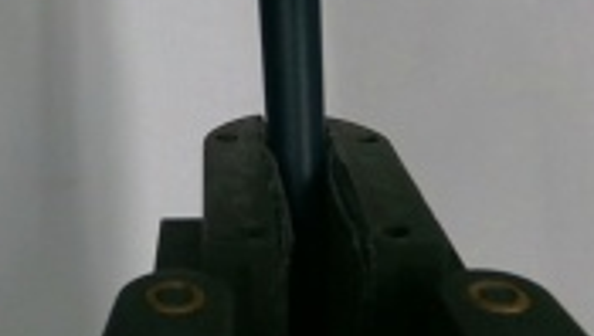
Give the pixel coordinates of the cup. No cup in view, so I can't say.
Can you see the thin dark-blue pen? (Y/N) Y
